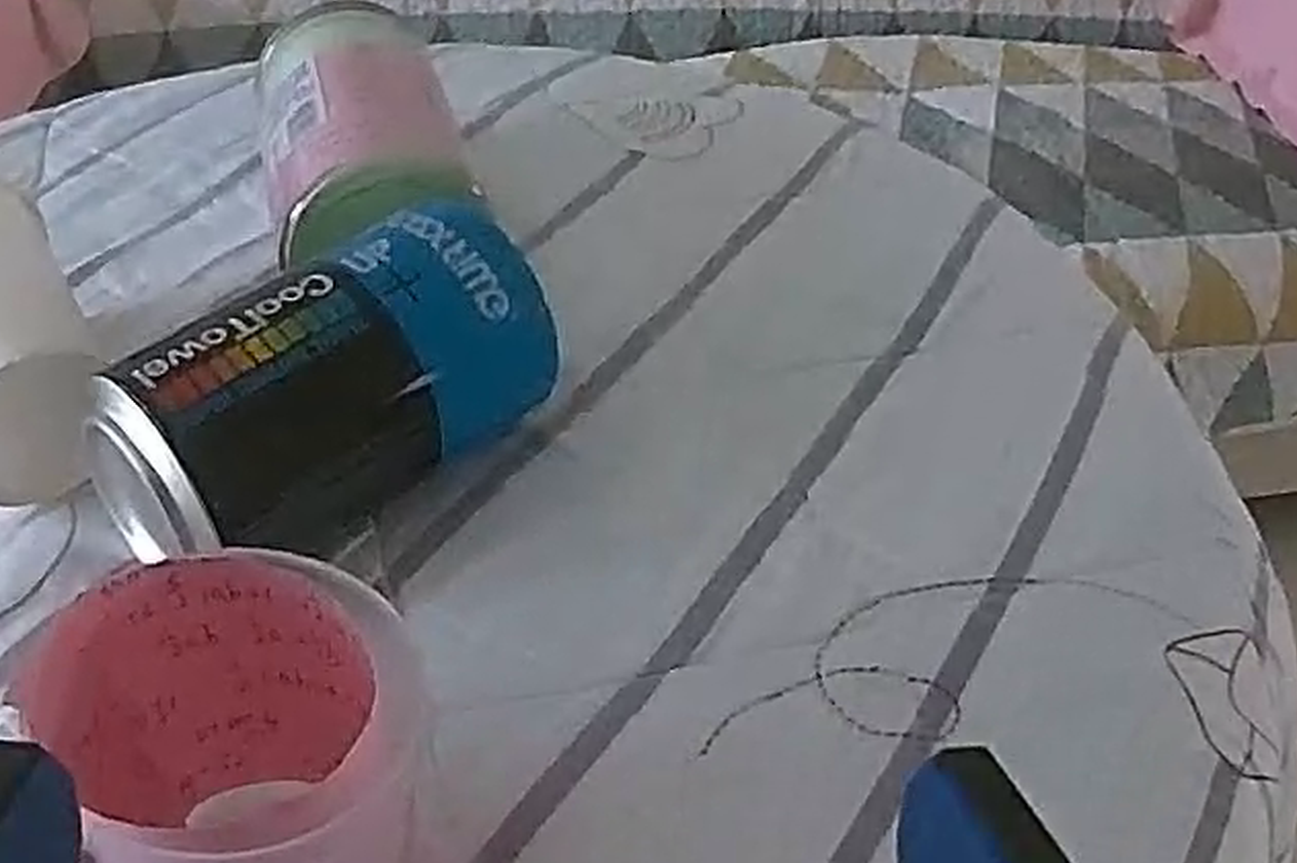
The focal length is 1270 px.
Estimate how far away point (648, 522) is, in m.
0.319
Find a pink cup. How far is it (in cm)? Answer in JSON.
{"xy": [237, 711], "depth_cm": 24.3}
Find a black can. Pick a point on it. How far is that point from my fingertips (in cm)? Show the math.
Where the fingertips would meet: at (493, 785), depth ~ 12.9 cm
Black can: at (272, 424), depth ~ 28.4 cm
Forward = object depth - fingertip depth = 28.4 - 12.9 = 15.5 cm
Right of the fingertips ~ -4.8 cm
Down from the fingertips ~ -3.9 cm
Straight-line distance = sqrt(forward**2 + right**2 + down**2) = sqrt(15.5**2 + (-4.8)**2 + (-3.9)**2) = 16.7 cm
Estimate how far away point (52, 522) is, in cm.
33.2
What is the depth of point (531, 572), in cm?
30.8
